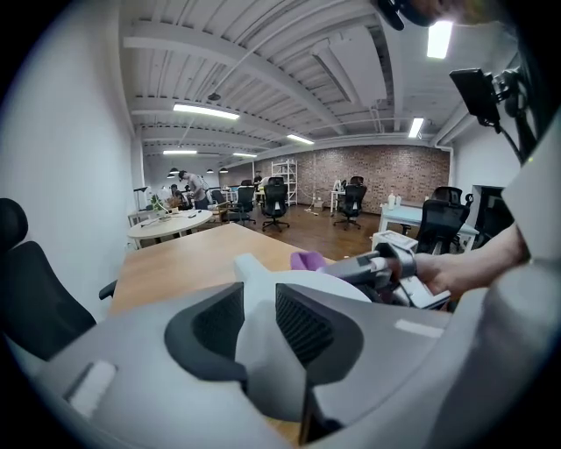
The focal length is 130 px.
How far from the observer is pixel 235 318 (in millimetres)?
88

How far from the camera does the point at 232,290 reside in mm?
88

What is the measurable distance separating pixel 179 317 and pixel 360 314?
0.095 m

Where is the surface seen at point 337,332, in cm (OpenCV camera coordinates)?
(2.8, 5.7, 5.3)

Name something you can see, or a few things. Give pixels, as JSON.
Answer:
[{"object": "round table", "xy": [171, 227]}, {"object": "cloth", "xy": [307, 260]}]

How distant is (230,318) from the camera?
8.2cm

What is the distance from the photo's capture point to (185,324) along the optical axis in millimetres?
47

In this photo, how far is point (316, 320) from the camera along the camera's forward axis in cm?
6.7

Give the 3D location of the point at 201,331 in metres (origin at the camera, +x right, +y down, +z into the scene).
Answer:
(-0.045, 0.061, 0.053)

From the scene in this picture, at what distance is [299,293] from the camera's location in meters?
0.088

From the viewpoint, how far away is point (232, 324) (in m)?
0.083

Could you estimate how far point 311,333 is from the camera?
70 mm
